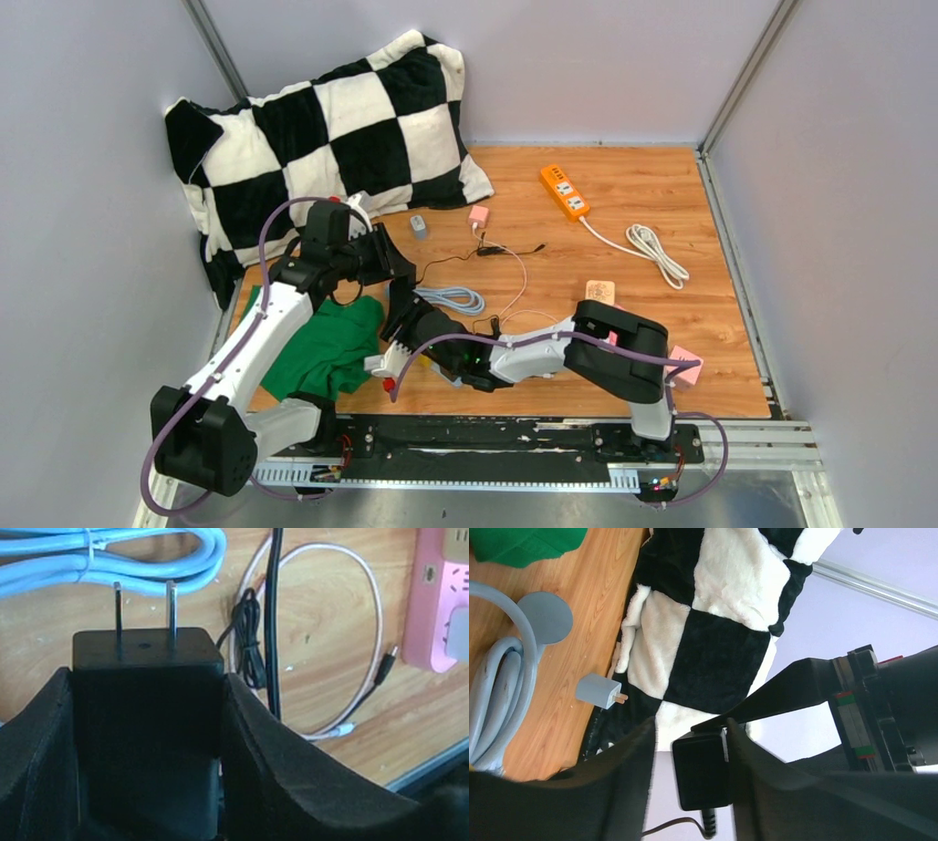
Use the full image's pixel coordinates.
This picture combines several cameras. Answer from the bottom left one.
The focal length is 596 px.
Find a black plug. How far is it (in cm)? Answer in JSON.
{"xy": [148, 665], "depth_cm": 12.7}
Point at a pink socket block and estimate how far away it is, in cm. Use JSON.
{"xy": [456, 602], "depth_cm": 47.1}
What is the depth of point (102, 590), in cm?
31.9
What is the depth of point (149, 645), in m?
0.14
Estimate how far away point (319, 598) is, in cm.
42.4
